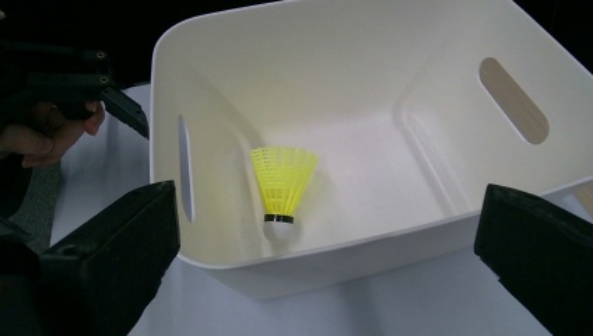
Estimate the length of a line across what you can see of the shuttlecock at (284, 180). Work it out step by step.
Physical span ≈ 8.7 cm
Endpoints: (284, 147), (284, 241)
Apparent span = 241 - 147 = 94 px
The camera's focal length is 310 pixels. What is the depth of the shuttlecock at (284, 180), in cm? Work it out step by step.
Depth = focal length · physical span / apparent span = 310 · 8.7 / 94 = 28.7 cm
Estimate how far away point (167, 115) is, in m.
0.194
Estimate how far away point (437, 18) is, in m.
0.263
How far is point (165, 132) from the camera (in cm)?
18.4
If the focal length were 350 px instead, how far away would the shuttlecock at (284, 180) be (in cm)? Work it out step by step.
Depth = focal length · physical span / apparent span = 350 · 8.7 / 94 = 32.4 cm
